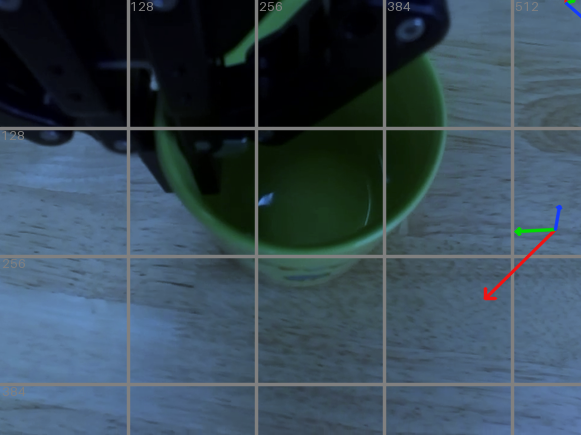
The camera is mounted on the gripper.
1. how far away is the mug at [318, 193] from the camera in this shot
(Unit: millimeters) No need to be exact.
222 mm
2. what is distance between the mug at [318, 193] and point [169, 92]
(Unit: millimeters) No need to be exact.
134 mm
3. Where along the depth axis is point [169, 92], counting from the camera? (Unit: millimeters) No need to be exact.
95 mm
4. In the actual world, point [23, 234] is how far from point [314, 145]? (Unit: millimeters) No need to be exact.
155 mm
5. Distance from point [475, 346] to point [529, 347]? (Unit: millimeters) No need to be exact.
24 mm
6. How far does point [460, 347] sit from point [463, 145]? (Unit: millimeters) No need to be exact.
99 mm
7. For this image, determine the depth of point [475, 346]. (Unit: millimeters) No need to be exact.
208 mm
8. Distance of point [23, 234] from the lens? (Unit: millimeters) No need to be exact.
219 mm
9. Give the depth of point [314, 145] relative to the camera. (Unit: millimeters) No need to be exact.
226 mm
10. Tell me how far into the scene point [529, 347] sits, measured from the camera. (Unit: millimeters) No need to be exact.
208 mm
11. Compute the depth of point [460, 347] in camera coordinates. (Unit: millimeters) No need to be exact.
208 mm
